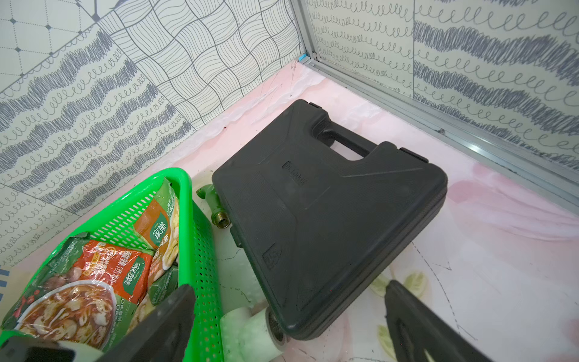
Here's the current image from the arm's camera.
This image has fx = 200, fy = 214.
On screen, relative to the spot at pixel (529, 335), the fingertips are higher.
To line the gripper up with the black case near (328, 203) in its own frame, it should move 4.0 centimetres right and 2.2 centimetres down.
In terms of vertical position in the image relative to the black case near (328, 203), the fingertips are further down.
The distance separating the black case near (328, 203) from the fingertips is 11.3 centimetres.
